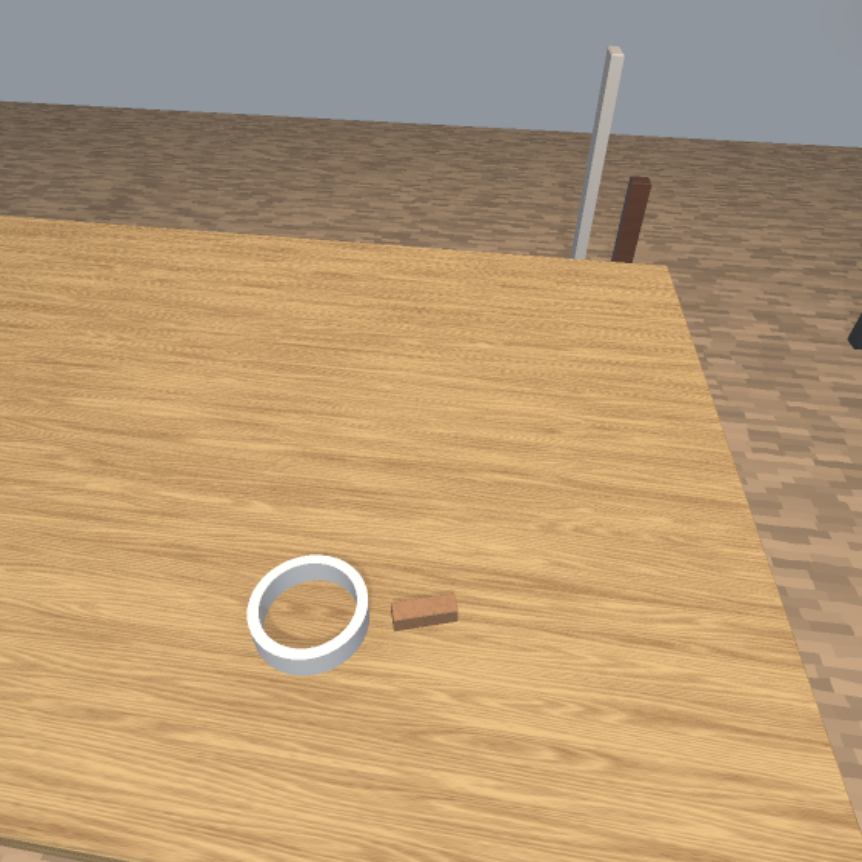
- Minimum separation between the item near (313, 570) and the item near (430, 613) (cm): 2 centimetres
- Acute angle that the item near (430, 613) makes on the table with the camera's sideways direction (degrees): 10 deg
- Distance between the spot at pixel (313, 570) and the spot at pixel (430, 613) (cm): 11 centimetres
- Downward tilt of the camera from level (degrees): 41 deg
